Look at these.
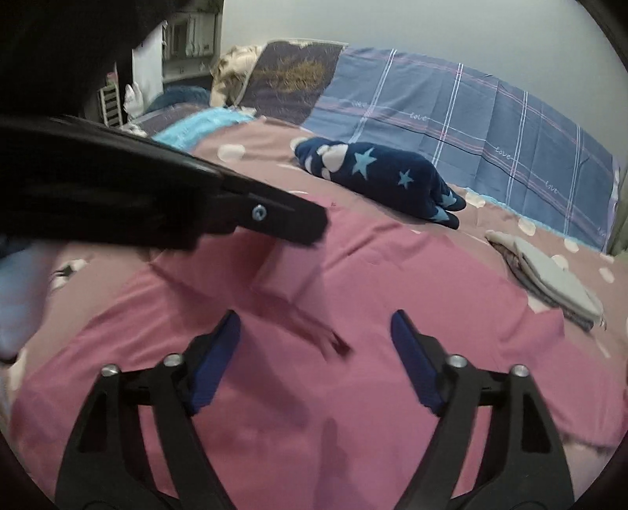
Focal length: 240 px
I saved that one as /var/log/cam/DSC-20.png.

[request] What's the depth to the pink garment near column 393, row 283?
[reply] Approximately 24.1 centimeters
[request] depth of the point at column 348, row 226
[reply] Approximately 30.8 centimeters
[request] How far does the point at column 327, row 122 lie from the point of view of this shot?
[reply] Approximately 88.1 centimeters
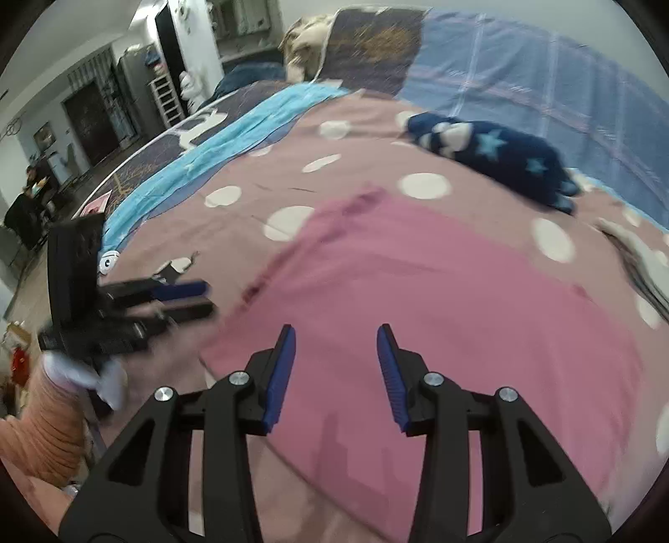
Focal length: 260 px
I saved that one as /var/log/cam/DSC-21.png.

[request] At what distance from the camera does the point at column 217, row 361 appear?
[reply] Approximately 20.3 centimeters
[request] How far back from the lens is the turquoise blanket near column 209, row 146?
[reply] Approximately 53.0 centimeters
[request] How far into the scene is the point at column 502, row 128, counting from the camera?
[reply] Approximately 31.2 centimeters
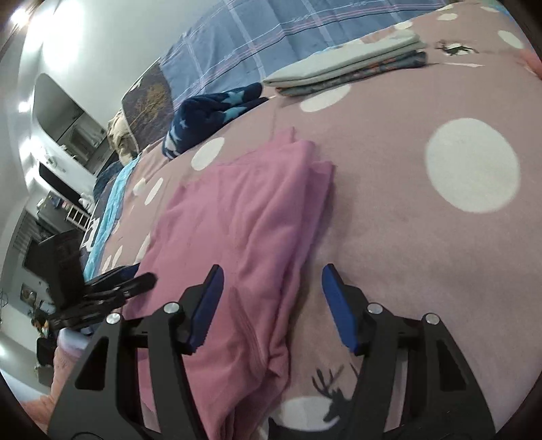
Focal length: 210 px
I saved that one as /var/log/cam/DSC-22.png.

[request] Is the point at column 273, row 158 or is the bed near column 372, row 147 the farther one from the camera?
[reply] The point at column 273, row 158
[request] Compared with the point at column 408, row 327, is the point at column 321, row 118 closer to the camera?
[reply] No
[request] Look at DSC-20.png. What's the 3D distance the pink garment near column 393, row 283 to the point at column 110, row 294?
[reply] Approximately 31.1 centimeters
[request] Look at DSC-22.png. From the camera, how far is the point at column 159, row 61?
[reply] Approximately 84.5 centimeters
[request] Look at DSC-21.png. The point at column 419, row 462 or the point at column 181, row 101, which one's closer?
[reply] The point at column 419, row 462
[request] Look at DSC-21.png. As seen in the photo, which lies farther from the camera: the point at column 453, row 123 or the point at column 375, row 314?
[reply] The point at column 453, row 123
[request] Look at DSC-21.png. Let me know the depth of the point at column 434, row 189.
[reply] Approximately 32.6 centimeters
